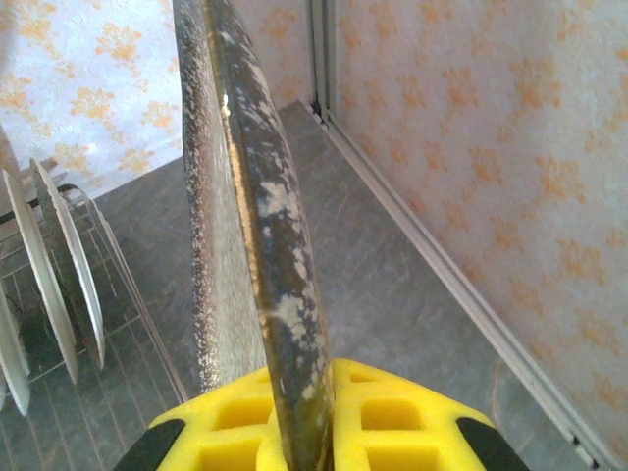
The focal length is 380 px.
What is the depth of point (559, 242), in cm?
40.2
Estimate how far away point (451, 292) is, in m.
0.54
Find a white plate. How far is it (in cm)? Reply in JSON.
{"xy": [31, 235], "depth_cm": 34.9}
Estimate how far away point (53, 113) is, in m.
0.50
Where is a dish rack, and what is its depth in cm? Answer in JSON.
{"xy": [55, 394], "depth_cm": 50.6}
